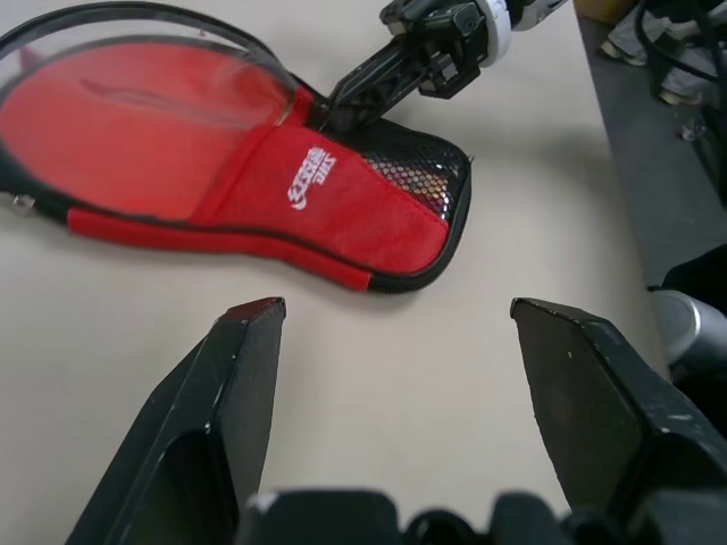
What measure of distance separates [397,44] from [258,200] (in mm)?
120

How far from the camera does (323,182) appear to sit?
0.731ft

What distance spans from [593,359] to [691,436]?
0.63 inches

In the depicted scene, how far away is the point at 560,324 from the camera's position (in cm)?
8.1

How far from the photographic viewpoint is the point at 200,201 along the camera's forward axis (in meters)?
0.219

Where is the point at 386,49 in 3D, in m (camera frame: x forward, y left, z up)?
(0.251, -0.015, 0.131)

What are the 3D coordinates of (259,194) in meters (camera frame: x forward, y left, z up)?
(0.219, 0.049, 0.042)

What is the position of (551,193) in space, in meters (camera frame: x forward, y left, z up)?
(0.285, -0.124, 0.056)

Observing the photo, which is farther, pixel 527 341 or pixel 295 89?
pixel 295 89

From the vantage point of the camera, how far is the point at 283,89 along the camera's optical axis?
266mm

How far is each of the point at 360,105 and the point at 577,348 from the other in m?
0.213

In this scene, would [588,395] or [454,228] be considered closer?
[588,395]

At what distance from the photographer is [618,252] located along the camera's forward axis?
262mm

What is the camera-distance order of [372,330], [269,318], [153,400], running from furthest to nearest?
[372,330]
[269,318]
[153,400]

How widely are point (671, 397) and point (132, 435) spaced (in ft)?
0.246

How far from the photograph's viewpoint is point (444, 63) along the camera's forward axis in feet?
0.829

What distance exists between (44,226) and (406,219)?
166 millimetres

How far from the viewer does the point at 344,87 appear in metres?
0.246

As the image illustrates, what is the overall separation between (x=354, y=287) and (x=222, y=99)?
150 millimetres

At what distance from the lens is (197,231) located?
0.680 feet

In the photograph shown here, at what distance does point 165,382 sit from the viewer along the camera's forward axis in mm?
67

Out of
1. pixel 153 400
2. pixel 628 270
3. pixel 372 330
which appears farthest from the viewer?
pixel 628 270
